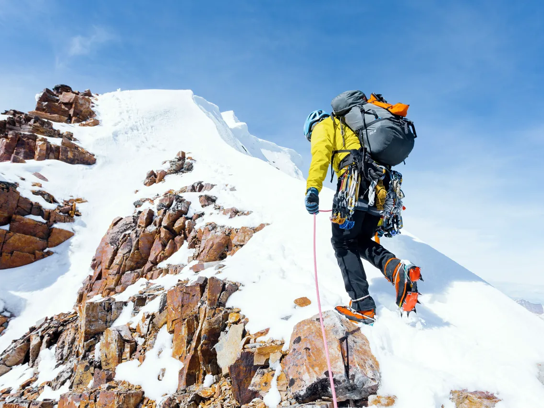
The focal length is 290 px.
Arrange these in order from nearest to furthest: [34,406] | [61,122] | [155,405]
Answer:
[155,405] → [34,406] → [61,122]

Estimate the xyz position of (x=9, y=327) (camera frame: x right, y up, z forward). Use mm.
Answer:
(-8967, -4206, 9610)

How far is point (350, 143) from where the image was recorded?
4.18 metres

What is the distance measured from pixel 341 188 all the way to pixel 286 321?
2142 millimetres

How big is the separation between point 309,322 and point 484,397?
1.87 metres

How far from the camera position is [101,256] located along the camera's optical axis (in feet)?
35.9

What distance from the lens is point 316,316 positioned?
4.03 meters

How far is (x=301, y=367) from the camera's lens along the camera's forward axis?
3331 millimetres

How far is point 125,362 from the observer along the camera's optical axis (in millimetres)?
5436

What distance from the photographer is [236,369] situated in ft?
12.7

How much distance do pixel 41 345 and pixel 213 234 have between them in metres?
5.38

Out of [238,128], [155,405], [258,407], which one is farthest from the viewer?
[238,128]

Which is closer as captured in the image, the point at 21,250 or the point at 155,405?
the point at 155,405

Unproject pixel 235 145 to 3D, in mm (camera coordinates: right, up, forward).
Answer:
(-3476, 5588, 27382)

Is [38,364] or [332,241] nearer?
[332,241]

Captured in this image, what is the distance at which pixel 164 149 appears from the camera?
20.7 metres

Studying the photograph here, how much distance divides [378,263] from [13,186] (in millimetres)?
15497

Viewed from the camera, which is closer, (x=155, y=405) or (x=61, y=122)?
(x=155, y=405)

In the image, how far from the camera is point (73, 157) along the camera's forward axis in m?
17.5

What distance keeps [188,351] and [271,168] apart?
37.9 feet

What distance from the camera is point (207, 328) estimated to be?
4.82 meters

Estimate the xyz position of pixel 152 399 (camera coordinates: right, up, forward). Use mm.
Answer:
(-1863, -3065, 4457)

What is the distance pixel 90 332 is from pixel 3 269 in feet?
26.3
